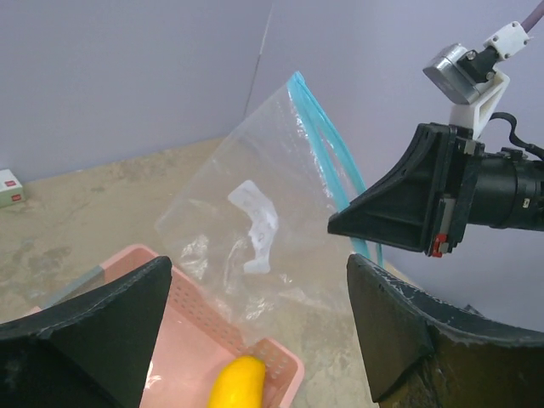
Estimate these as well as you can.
Pixel (98, 135) sits 657mm from the camera.
From the look of it, pixel (250, 393) is 394mm from the camera.
Pixel (17, 175) is at a depth of 588mm.
The z-distance from the camera to pixel (154, 377) is 426mm.
In camera coordinates, pixel (222, 133) has a depth of 926mm.
